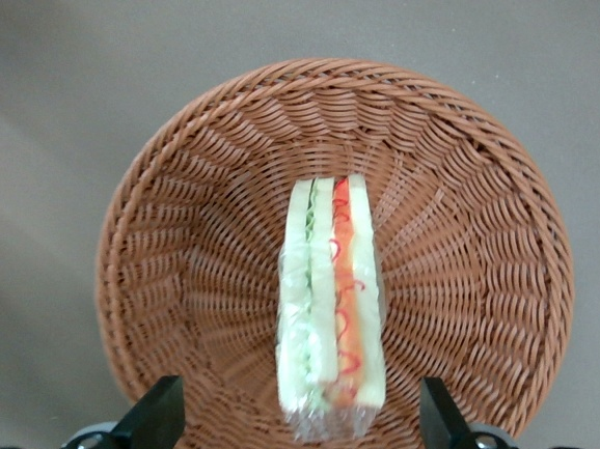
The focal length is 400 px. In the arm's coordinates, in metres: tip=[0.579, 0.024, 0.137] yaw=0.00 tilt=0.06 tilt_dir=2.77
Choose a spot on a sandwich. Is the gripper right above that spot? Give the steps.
Sandwich: at (330, 301)
Where the gripper would land: (308, 369)
Error right in the image ≈ 0.009 m
Error up in the image ≈ 0.024 m
Image right, in the arm's axes = (cos(yaw), sin(yaw)) = (cos(0.00), sin(0.00)) = (1.000, 0.000)
Image up, in the arm's axes = (-sin(yaw), cos(yaw)) = (0.000, 1.000)
Move = error right × image right + error up × image up = 0.009 × (1.000, 0.000) + 0.024 × (0.000, 1.000) = (0.009, 0.024) m
Target = tip + move = (0.579, 0.024) + (0.009, 0.024) = (0.588, 0.048) m
Length of the move = √(0.009² + 0.024²) = 0.026 m
Lined up (within 0.02 m)? 0.026 ≥ 0.02, so no
